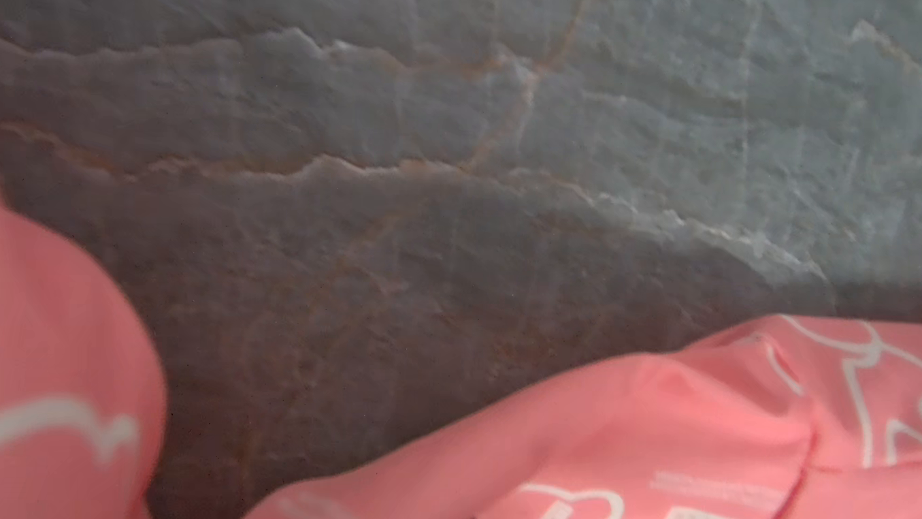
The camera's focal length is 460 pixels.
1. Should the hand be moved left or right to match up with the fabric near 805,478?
My answer: right.
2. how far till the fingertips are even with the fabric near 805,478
Roughly 0.6 centimetres.
